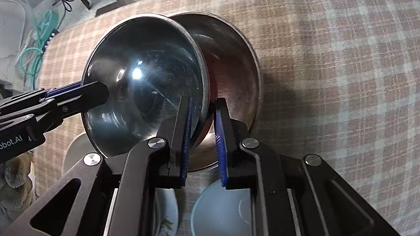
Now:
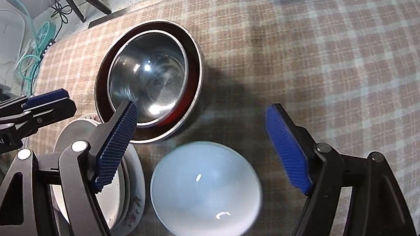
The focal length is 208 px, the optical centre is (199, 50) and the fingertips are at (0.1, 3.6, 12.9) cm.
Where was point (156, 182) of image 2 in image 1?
[199, 206]
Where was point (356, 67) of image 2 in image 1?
[405, 72]
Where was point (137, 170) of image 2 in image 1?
[168, 195]
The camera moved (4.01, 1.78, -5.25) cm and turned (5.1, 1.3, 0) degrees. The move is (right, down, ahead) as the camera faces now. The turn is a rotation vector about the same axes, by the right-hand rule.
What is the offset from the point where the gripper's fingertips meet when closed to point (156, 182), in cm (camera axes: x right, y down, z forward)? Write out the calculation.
In image 1: (199, 206)
Lens distortion: too large to triangulate
Depth ≈ 17.7 cm
Right of the camera ≈ -4.4 cm
Down from the camera ≈ 13.5 cm
From the fingertips = (right, down, depth) - fingertips = (-4.4, 13.5, 17.7) - (0.1, 3.6, 12.9) = (-4.5, 9.9, 4.8) cm
Would closing now pinch that exact spot? no
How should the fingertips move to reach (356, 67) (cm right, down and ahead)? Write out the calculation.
In image 1: (405, 72)
Lens distortion: too large to triangulate
Depth ≈ 20.0 cm
Right of the camera ≈ 19.3 cm
Down from the camera ≈ 2.1 cm
From the fingertips = (right, down, depth) - fingertips = (19.3, 2.1, 20.0) - (0.1, 3.6, 12.9) = (19.2, -1.5, 7.1) cm
Would closing now pinch that exact spot? no
